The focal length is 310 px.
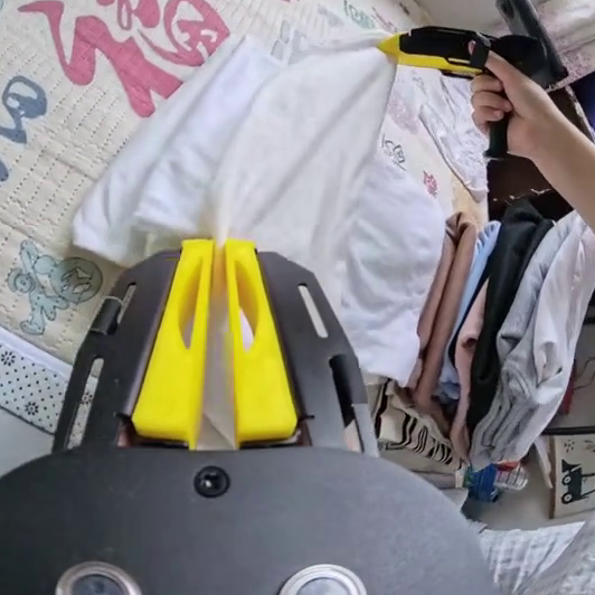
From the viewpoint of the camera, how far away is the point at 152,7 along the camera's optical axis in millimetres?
229

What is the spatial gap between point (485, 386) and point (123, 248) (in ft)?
1.325

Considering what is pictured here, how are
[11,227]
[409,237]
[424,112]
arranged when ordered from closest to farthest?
[11,227] < [409,237] < [424,112]

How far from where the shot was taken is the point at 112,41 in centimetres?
20.4

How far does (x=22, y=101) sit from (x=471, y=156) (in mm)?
905

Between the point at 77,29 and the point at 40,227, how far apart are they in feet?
0.711

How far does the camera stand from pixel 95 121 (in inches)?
7.91

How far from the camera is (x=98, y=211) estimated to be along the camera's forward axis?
0.605ft

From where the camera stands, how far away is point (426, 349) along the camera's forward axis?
0.413m

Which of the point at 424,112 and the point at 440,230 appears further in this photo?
the point at 424,112

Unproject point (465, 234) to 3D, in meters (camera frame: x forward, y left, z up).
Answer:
(0.475, -0.276, 0.088)

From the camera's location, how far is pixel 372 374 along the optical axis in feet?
1.162

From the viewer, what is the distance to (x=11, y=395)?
0.162 metres

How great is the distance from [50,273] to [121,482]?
0.209 metres

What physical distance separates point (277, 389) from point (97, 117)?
27.1cm

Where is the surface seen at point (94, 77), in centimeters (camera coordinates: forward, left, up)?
(19.7, 17.9, 19.8)

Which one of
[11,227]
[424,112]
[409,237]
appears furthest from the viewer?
[424,112]

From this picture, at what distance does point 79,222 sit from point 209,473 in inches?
7.87

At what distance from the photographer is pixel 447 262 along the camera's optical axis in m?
0.470

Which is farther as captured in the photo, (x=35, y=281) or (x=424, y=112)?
(x=424, y=112)

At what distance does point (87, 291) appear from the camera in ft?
0.663

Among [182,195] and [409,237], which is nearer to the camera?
[182,195]

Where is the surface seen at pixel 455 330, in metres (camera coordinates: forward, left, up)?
(0.417, -0.218, -0.051)
